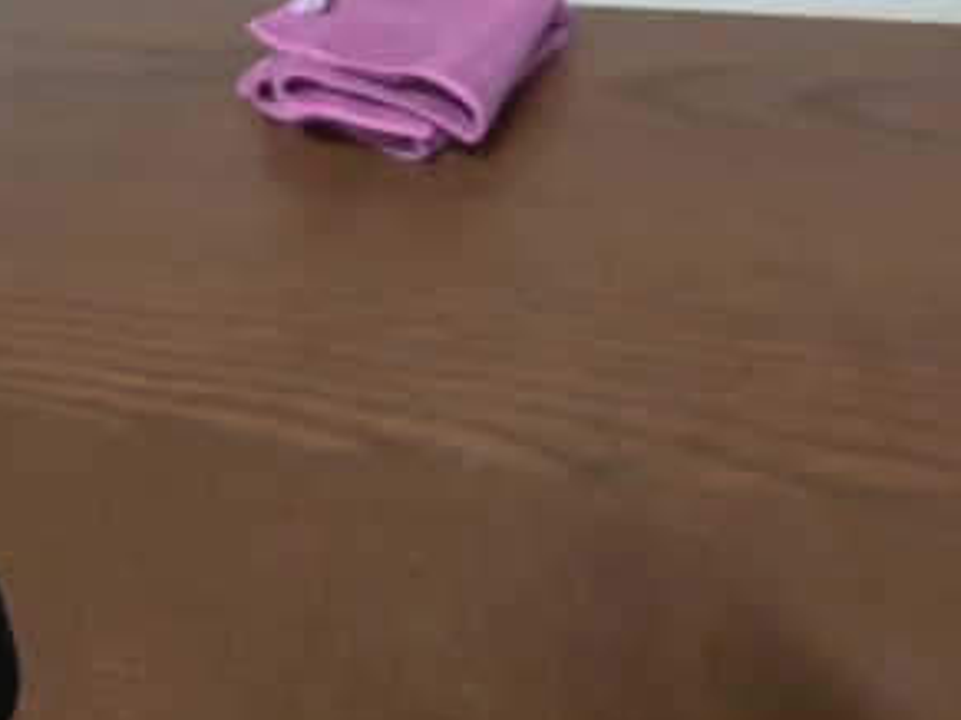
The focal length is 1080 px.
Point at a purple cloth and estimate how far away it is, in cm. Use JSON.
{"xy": [397, 67], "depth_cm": 45.2}
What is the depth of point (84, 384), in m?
0.357
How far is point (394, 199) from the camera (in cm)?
44.8
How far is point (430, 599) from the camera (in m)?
0.285
